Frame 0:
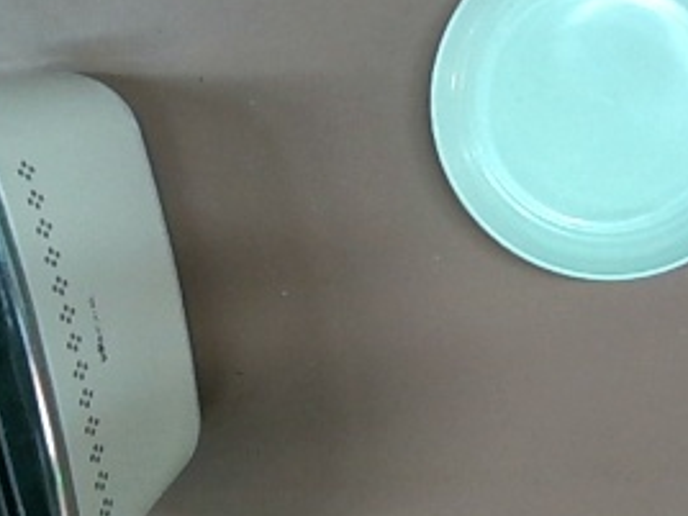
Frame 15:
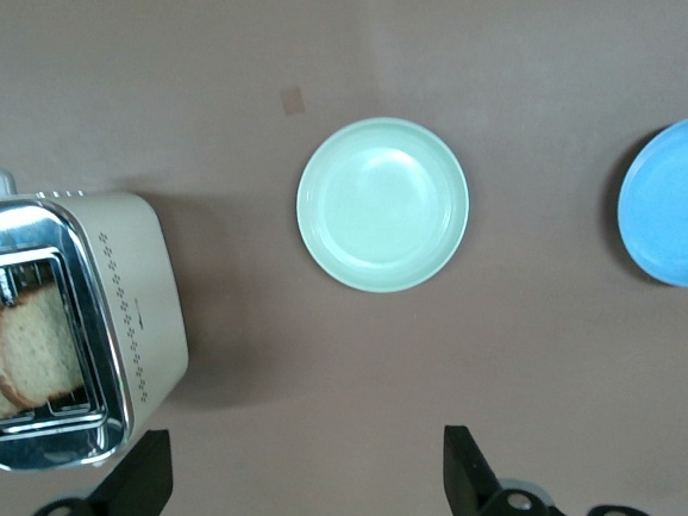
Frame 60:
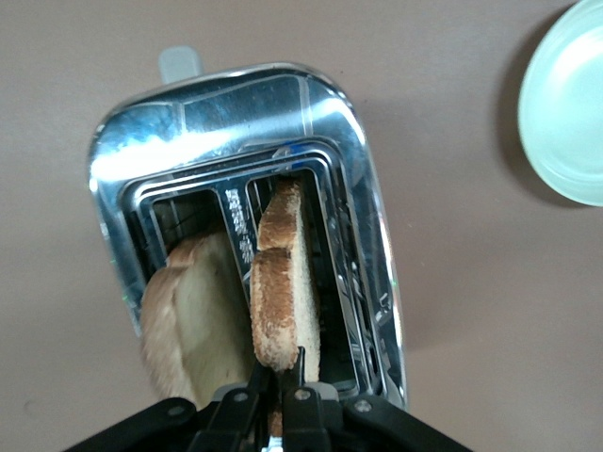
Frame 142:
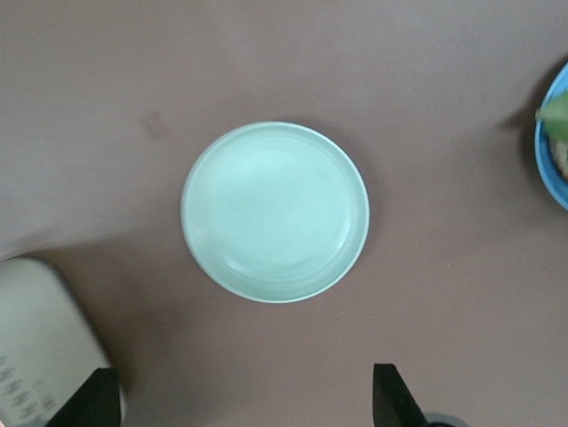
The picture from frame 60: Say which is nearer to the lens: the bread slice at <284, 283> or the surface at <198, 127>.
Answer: the bread slice at <284, 283>
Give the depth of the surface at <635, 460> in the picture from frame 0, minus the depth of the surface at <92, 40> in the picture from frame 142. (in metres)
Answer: 0.153 meters
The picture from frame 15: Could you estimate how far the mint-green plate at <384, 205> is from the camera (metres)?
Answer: 0.551 meters
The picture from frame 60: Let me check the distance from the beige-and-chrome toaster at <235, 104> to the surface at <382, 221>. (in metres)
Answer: 0.097 meters
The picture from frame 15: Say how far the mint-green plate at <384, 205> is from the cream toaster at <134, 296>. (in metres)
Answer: 0.291 meters
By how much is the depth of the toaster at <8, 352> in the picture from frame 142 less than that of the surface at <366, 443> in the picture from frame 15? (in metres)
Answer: 0.229 meters
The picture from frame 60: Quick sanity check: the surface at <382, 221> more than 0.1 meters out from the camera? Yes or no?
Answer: yes
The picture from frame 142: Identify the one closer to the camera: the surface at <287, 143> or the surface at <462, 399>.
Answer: the surface at <287, 143>
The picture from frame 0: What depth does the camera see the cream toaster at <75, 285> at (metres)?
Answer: 0.484 meters
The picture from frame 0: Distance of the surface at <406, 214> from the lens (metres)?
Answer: 0.586 meters
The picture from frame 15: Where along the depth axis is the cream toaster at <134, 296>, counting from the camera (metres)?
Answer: 0.449 meters
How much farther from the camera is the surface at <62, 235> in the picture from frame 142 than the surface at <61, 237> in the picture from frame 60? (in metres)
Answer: 0.114 meters
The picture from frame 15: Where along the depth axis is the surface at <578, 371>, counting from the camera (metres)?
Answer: 0.596 meters
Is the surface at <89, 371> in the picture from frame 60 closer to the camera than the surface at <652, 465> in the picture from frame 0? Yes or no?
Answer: yes
